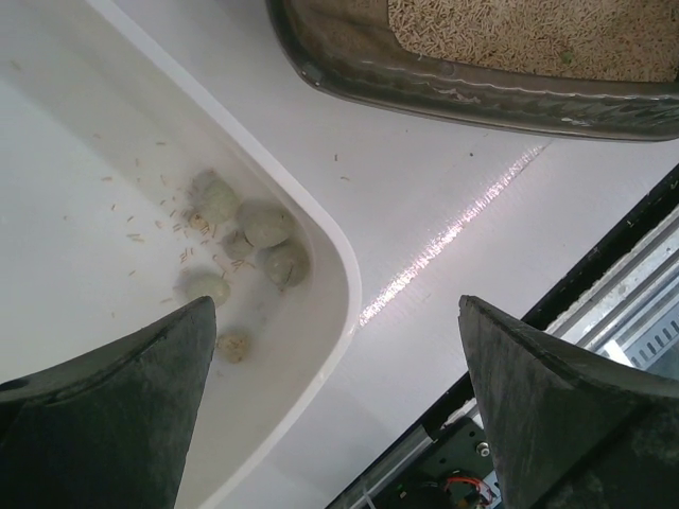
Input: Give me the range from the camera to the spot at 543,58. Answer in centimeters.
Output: 32.9 centimeters
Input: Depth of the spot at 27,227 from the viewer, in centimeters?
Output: 29.9 centimeters
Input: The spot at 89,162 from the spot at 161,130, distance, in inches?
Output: 2.2 inches
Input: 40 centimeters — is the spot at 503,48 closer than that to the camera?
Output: Yes
